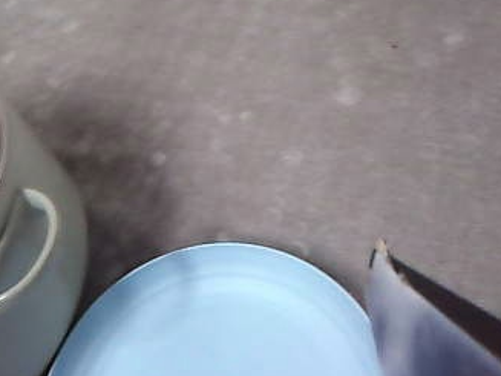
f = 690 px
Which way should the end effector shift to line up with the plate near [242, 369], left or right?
right
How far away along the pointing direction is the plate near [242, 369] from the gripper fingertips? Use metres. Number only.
0.209
